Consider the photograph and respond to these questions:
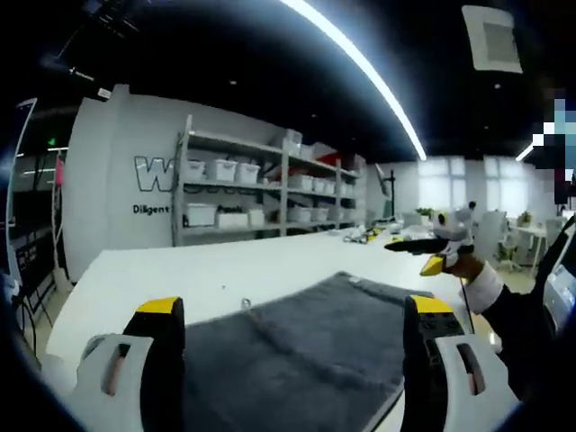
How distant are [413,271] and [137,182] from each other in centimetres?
280.2

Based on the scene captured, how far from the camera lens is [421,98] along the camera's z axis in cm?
222.2

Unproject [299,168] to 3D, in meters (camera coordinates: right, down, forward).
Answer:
(0.162, -0.964, 3.837)

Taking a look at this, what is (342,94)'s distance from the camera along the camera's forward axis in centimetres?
252.3

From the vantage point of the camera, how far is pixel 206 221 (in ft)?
7.515

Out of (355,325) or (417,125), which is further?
(417,125)

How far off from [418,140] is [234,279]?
4.863 m

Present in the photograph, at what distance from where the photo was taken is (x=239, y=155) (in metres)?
2.842

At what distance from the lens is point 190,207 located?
2085 mm

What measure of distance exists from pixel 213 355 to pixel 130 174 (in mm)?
2565

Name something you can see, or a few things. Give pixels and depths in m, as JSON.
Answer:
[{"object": "white bench", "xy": [180, 270], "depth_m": 0.568}, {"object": "grey towel", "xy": [306, 346], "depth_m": 0.259}]

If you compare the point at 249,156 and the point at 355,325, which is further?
the point at 249,156

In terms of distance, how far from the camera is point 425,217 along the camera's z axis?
2797mm

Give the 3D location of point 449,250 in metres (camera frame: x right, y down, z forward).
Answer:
(0.290, 0.064, 0.257)

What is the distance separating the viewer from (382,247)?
1073 mm

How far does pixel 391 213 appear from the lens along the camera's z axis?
2.151 meters

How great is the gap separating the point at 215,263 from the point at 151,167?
7.090 feet

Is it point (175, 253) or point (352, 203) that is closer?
point (175, 253)
